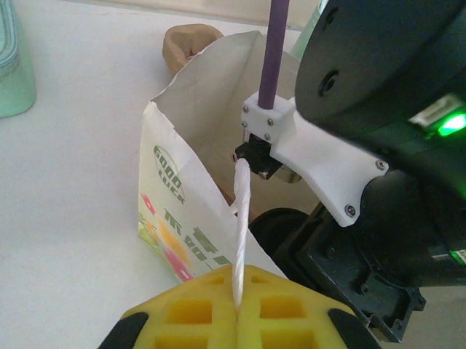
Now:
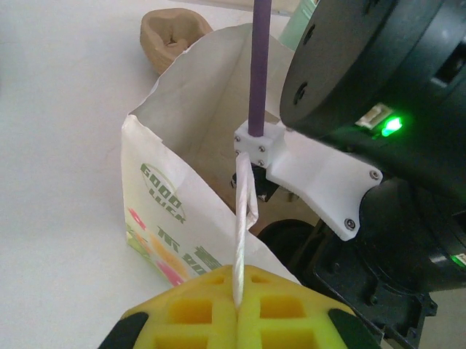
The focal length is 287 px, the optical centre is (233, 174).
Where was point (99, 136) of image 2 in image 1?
[124, 139]
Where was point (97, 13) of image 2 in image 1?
[123, 28]
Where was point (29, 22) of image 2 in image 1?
[63, 38]
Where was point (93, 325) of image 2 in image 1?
[117, 312]
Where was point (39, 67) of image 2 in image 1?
[71, 77]
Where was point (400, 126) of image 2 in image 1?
moved
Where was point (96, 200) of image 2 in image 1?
[121, 198]
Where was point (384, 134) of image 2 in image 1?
moved
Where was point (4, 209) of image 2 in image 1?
[39, 203]
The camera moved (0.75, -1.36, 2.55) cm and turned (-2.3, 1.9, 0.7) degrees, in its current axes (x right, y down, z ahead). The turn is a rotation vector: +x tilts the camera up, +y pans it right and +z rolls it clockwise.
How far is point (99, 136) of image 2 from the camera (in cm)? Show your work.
Same point in image 1: (124, 139)
Lens distortion: small
Corrected for the turn = (124, 139) rotated by (2.3, -1.9, -0.7) degrees = (112, 128)
Disparity in x = 112 − 99 = 13 px
Pixels from centre = 112 − 233 = -121 px
Depth = (focal length × move right − pixels from centre × move ahead) / disparity = (287 × 0.75 − (-121) × 2.55) / 13 = (215.25 − (-308.55)) / 13 = 523.8 / 13 = 40.3 cm
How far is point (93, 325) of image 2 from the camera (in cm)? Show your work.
Same point in image 1: (117, 312)
Lens distortion: small
Corrected for the turn = (117, 312) rotated by (2.3, -1.9, -0.7) degrees = (110, 301)
Disparity in y = 301 − 325 = -24 px
Pixels from centre = 301 − 174 = 127 px
Depth = (focal length × move down − pixels from centre × move ahead) / disparity = (287 × (-1.36) − 127 × 2.55) / (-24) = (-390.32 − 323.85) / (-24) = -714.17 / (-24) = 29.8 cm
